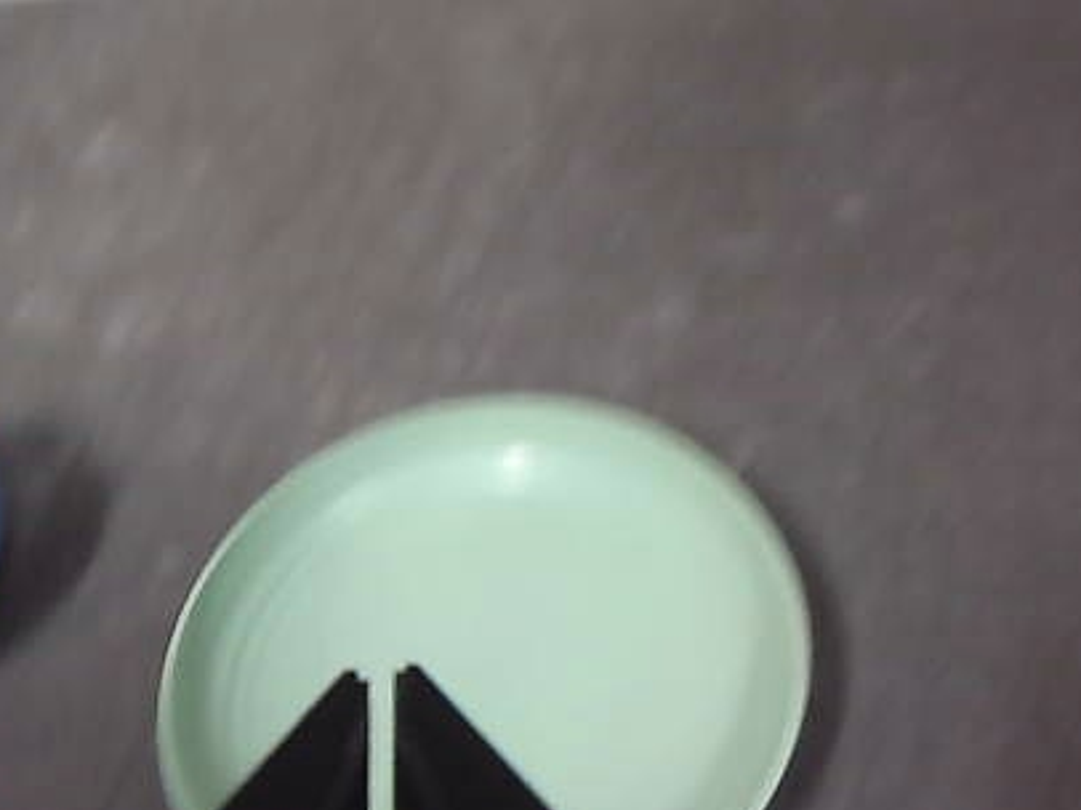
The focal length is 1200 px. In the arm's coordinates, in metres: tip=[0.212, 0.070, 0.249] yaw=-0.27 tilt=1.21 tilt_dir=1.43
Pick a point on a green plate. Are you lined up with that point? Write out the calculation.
Green plate: pixel (541, 550)
Going straight down, the gripper lands: below the image
Gap right in the image ≈ -0.012 m
Gap up in the image ≈ 0.197 m
Image right, in the arm's axes = (cos(yaw), sin(yaw)) = (cos(-0.27), sin(-0.27)) = (0.964, -0.267)
Image up, in the arm's axes = (-sin(yaw), cos(yaw)) = (0.267, 0.964)
Move = gap right * image right + gap up * image up = -0.012 * (0.964, -0.267) + 0.197 * (0.267, 0.964) = (0.041, 0.193) m
Goal = tip + move = (0.212, 0.070) + (0.041, 0.193) = (0.253, 0.263) m
Length of the move = sqrt(0.041^2 + 0.193^2) = 0.197 m
Lined up (within 0.02 m)? 0.197 >= 0.02, so no
